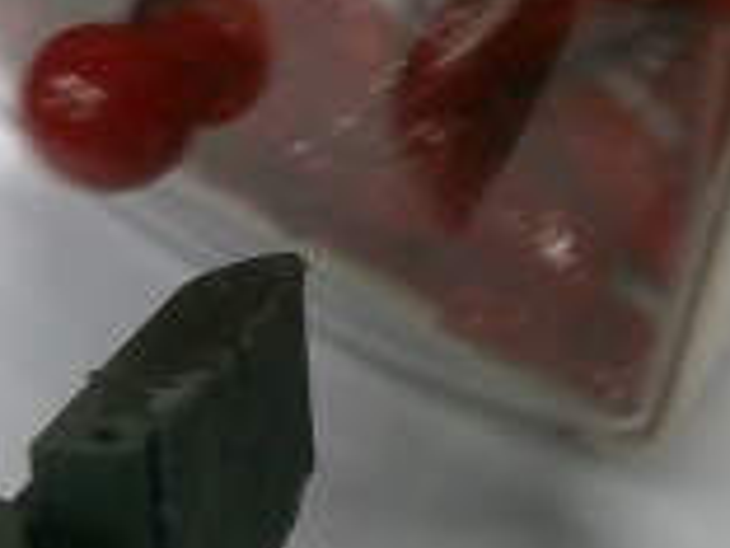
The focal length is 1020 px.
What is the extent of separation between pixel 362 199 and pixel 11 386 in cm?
6.5

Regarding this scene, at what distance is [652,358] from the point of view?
10.8 centimetres

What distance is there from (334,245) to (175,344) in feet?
0.171

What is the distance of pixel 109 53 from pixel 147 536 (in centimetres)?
5.5

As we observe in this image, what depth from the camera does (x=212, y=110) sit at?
0.113 meters

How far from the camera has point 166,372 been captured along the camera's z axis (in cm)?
7.7

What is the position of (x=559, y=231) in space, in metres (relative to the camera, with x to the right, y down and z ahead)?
(0.021, -0.004, 0.107)

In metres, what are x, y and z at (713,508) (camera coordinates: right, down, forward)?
(0.048, 0.033, 0.136)

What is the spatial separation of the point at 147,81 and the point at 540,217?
0.042m

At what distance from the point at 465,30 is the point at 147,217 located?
9.2 centimetres

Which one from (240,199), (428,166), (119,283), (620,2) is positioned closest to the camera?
(620,2)

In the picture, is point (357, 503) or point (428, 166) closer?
point (428, 166)

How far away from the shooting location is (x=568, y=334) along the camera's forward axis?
11.5 centimetres

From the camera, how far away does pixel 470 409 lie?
150mm

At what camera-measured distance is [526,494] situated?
5.51 inches

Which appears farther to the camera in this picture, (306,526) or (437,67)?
(306,526)

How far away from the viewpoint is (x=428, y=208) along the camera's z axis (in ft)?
0.384

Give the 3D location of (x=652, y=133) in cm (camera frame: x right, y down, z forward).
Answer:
(2.7, -1.3, 9.2)

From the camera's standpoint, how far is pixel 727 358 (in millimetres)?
154

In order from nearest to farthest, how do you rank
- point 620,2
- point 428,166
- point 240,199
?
point 620,2 → point 428,166 → point 240,199

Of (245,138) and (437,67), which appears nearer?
(437,67)

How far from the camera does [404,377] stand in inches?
6.08

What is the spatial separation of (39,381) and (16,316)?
0.014m
